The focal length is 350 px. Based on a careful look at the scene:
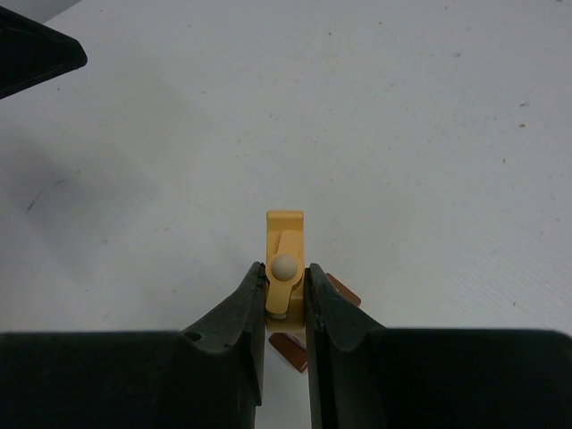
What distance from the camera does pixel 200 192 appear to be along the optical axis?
0.324 meters

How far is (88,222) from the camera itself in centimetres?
32.2

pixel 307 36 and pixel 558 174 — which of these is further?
pixel 307 36

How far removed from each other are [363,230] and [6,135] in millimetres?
397

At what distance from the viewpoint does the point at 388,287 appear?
0.269 m

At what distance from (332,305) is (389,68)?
338 mm

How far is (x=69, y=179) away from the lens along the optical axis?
34.7cm

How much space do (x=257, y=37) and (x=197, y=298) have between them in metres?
0.309

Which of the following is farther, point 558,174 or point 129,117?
point 129,117

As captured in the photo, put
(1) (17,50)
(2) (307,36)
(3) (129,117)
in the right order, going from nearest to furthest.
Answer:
(1) (17,50), (3) (129,117), (2) (307,36)

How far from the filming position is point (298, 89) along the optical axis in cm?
36.8

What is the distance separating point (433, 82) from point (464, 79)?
0.098 feet

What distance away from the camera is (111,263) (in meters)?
0.301

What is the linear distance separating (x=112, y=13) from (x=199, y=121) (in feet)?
0.821

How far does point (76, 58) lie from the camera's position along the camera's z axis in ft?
0.603

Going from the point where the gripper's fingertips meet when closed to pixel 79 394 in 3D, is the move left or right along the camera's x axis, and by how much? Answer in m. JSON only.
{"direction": "left", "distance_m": 0.017}

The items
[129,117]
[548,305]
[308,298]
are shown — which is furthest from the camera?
[129,117]

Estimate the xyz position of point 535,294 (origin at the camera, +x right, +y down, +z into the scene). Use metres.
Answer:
(0.180, 0.057, 0.255)

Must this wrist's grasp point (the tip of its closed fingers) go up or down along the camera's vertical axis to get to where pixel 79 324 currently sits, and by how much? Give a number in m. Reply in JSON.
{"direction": "down", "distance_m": 0.063}

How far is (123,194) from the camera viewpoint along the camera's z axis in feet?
1.088

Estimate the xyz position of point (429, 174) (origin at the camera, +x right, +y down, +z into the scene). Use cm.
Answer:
(12.2, -3.7, 30.8)

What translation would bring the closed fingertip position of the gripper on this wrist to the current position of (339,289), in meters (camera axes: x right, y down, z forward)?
(0.035, 0.026, 0.092)

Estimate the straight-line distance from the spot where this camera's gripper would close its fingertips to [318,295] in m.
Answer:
0.043

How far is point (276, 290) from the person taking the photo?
13.5cm

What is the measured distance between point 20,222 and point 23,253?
0.035m

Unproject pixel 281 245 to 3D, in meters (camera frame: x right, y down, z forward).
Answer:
(-0.003, 0.011, 0.141)
